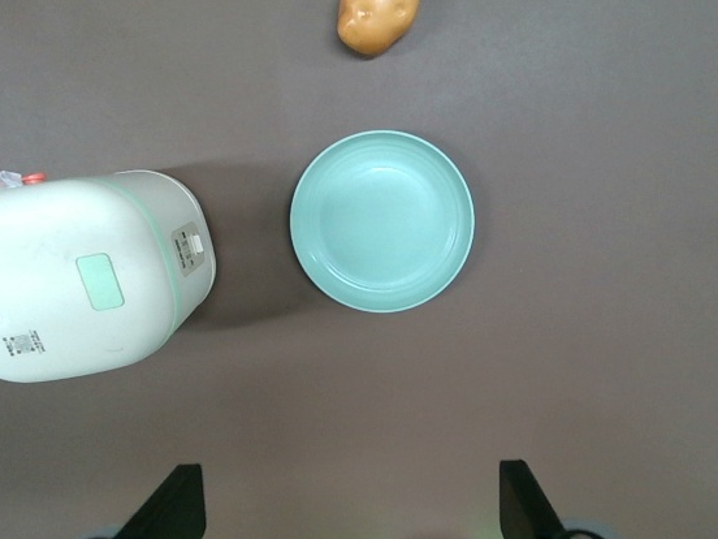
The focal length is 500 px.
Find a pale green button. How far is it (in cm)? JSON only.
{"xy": [94, 268], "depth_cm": 38.7}
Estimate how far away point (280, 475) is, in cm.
66.2
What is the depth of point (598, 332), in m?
0.61
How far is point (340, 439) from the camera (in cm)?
64.7
